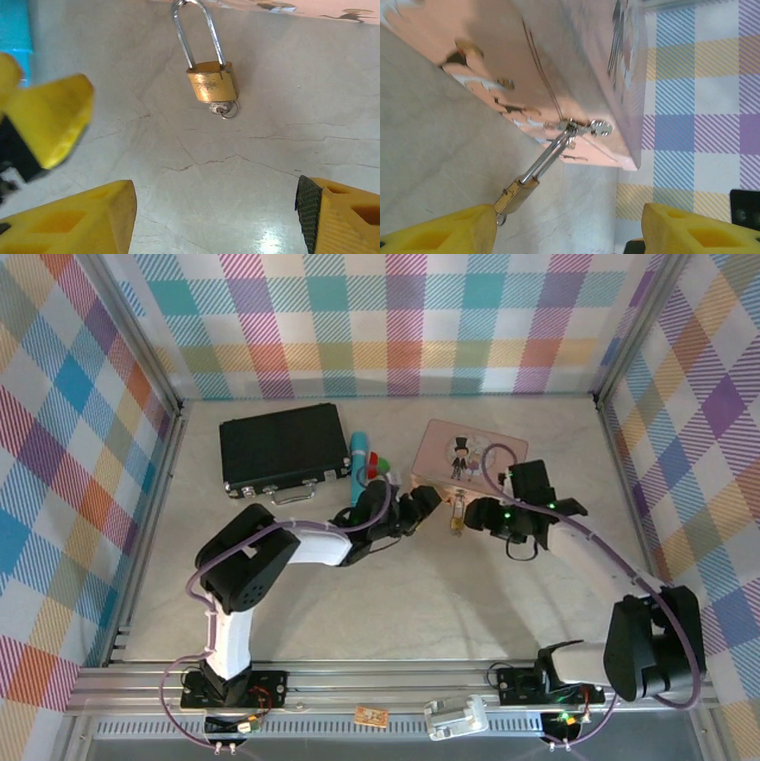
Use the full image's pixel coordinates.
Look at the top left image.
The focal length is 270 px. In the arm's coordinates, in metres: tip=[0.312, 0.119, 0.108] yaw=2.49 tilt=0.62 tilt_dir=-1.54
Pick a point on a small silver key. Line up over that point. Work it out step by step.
Small silver key: at (225, 108)
Where the gripper would land: (275, 146)
Error right in the image ~ -0.034 m
Error up in the image ~ 0.025 m
Image right, in the arm's axes = (cos(yaw), sin(yaw)) = (cos(2.49), sin(2.49)) = (-0.795, 0.606)
Image up, in the arm's axes = (-sin(yaw), cos(yaw)) = (-0.606, -0.795)
Move = error right * image right + error up * image up = -0.034 * (-0.795, 0.606) + 0.025 * (-0.606, -0.795) = (0.012, -0.040) m
New position = tip + move = (0.312, 0.119) + (0.012, -0.040) = (0.324, 0.079) m
Length of the move = sqrt(0.012**2 + (-0.040)**2) = 0.042 m
Lined up before moving (within 0.02 m)? 0.042 >= 0.02, so no
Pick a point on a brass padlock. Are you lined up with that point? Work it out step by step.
Brass padlock: at (211, 84)
Where the gripper would land: (275, 146)
Error right in the image ~ -0.034 m
Error up in the image ~ 0.042 m
Image right, in the arm's axes = (cos(yaw), sin(yaw)) = (cos(2.49), sin(2.49)) = (-0.795, 0.606)
Image up, in the arm's axes = (-sin(yaw), cos(yaw)) = (-0.606, -0.795)
Move = error right * image right + error up * image up = -0.034 * (-0.795, 0.606) + 0.042 * (-0.606, -0.795) = (0.002, -0.054) m
New position = tip + move = (0.312, 0.119) + (0.002, -0.054) = (0.314, 0.065) m
Length of the move = sqrt(0.002**2 + (-0.054)**2) = 0.054 m
Lined up (within 0.02 m)? 0.054 >= 0.02, so no
